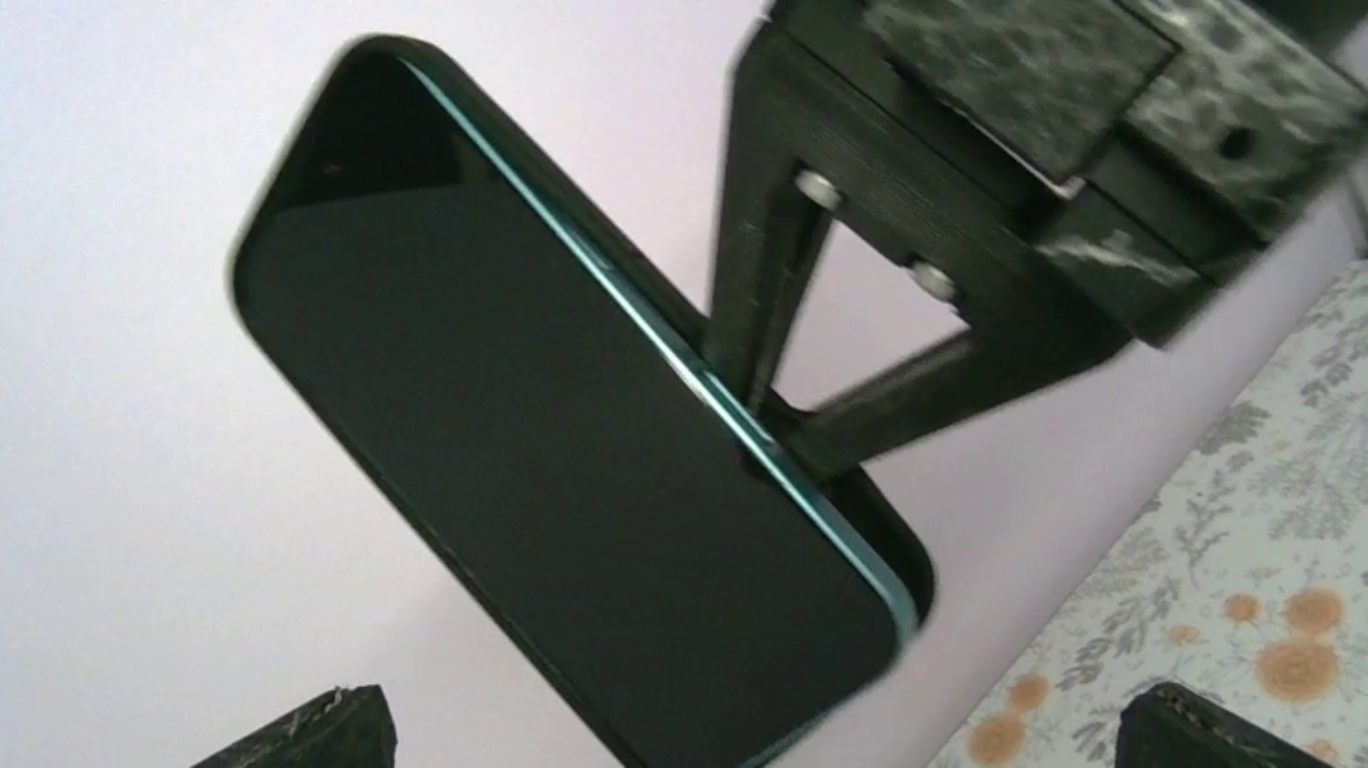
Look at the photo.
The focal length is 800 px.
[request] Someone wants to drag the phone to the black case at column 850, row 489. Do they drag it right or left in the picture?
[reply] right
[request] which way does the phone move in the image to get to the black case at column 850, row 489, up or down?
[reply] down
